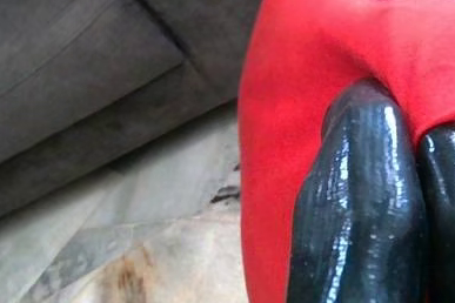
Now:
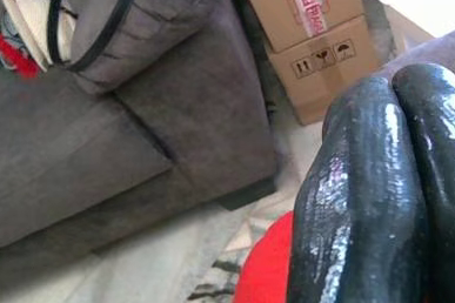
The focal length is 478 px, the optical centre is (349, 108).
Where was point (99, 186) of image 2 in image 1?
[108, 78]
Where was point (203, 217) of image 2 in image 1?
[223, 124]
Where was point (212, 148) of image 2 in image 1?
[224, 35]
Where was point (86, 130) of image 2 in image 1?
[88, 13]
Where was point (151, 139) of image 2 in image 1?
[158, 24]
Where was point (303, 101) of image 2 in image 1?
hidden
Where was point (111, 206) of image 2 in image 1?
[124, 106]
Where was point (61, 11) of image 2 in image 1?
out of view
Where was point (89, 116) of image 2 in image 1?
out of view
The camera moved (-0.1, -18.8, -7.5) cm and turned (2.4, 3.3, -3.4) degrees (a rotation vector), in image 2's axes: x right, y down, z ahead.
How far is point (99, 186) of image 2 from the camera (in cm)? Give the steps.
In image 1: (108, 78)
Lens distortion: small
Without the rotation = (108, 78) rotated by (-2.4, -3.3, 3.4) degrees = (75, 82)
Disparity in y = 82 − 186 = -104 px
Pixels from centre = 82 − 108 = -26 px
Depth = (focal length × move down − pixels from centre × move ahead) ÷ disparity = (478 × (-18.8) − (-26) × (-7.5)) ÷ (-104) = (-8986.4 − 195) ÷ (-104) = -9181.4 ÷ (-104) = 88.3 cm
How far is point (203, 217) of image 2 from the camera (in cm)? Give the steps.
In image 1: (223, 124)
Lens distortion: small
Without the rotation = (223, 124) rotated by (-2.4, -3.3, 3.4) degrees = (191, 136)
Disparity in y = 136 − 217 = -81 px
Pixels from centre = 136 − 108 = 28 px
Depth = (focal length × move down − pixels from centre × move ahead) ÷ disparity = (478 × (-18.8) − 28 × (-7.5)) ÷ (-81) = (-8986.4 − (-210)) ÷ (-81) = -8776.4 ÷ (-81) = 108.4 cm
